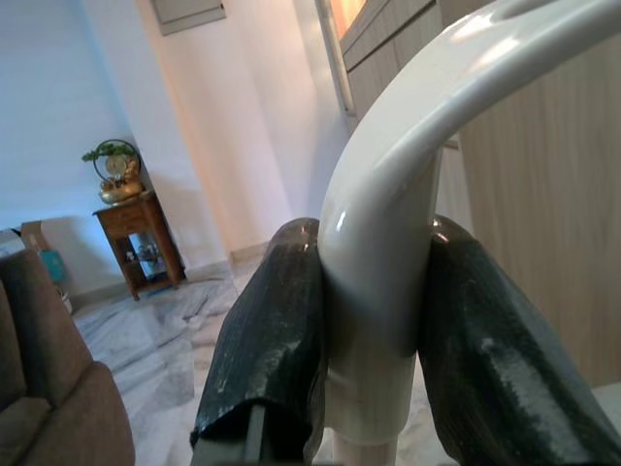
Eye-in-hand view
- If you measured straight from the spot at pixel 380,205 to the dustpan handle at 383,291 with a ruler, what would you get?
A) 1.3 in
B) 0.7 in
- B
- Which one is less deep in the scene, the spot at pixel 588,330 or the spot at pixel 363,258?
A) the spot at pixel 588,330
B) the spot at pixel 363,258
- B
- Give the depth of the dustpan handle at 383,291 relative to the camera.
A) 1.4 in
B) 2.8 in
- B
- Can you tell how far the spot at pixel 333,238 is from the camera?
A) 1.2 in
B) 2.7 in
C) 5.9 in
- B
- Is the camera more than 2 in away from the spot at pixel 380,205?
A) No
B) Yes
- B
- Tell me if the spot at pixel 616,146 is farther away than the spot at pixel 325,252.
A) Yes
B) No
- A
